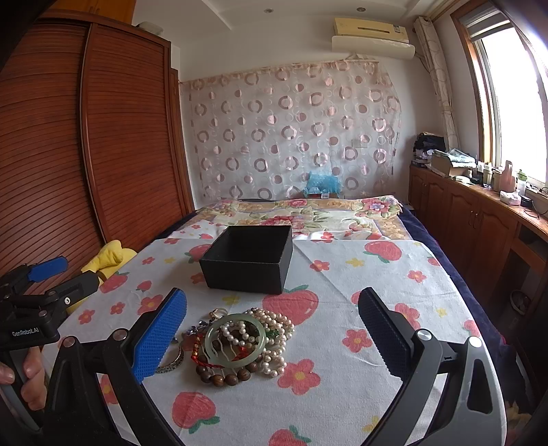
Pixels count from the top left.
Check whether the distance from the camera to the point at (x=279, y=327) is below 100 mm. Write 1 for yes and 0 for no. 0
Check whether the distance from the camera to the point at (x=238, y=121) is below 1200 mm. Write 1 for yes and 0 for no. 0
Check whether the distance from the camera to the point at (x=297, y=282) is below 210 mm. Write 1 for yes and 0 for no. 0
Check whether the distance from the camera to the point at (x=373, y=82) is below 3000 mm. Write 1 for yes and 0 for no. 1
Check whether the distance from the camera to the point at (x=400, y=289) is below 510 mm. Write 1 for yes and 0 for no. 1
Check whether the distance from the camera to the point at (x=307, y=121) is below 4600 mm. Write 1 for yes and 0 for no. 1
